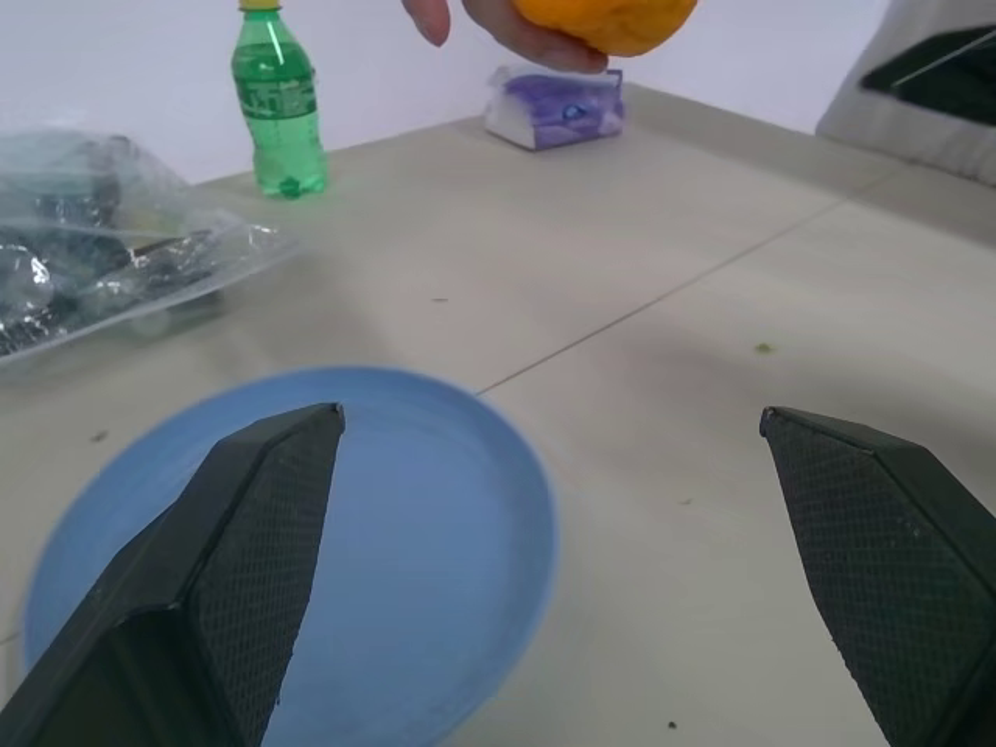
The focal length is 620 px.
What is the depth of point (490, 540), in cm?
25.6
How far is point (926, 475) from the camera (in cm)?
7.3
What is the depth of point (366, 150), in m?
0.651
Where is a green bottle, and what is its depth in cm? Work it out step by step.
Location: (276, 109)
Opposite edges: (240, 105), (315, 88)
Span in the image = √((315 − 240)² + (105 − 88)²) = 77 px
True span ≈ 6.2 cm
Distance = focal length × true span / span in the image = 620 × 6.2 / 77 = 49.9 cm
